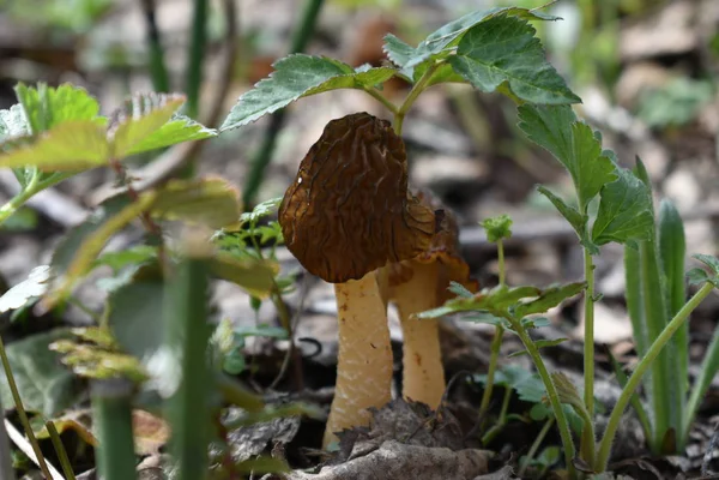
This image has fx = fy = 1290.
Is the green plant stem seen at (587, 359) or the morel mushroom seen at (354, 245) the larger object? the morel mushroom
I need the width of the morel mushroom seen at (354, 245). 3.9 cm
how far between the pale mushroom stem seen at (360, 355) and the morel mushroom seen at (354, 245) 4.4 cm
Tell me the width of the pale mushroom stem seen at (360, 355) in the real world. 1.6 cm
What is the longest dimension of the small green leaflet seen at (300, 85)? 4.7 cm
